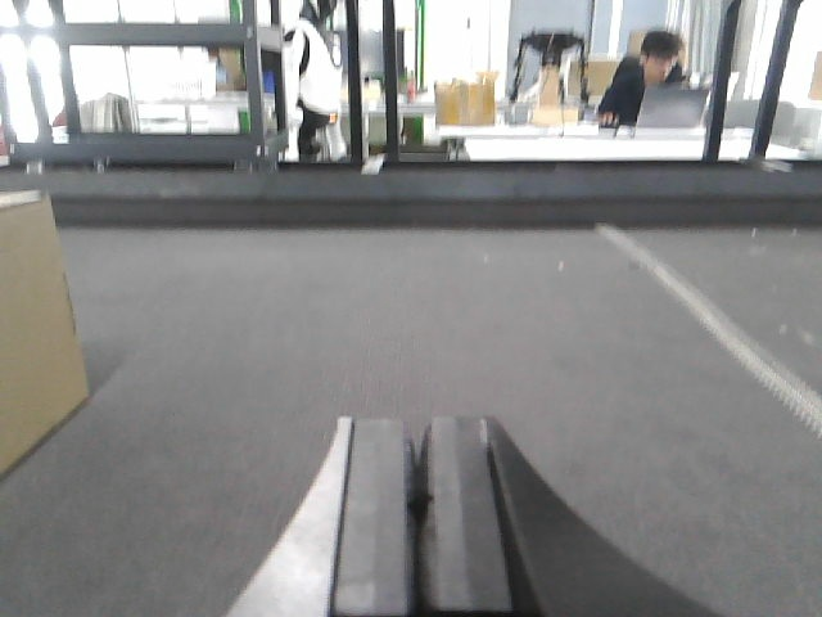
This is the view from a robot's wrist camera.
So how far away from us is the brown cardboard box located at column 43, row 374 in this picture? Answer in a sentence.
In camera coordinates, the brown cardboard box located at column 43, row 374 has a depth of 16.8 inches.

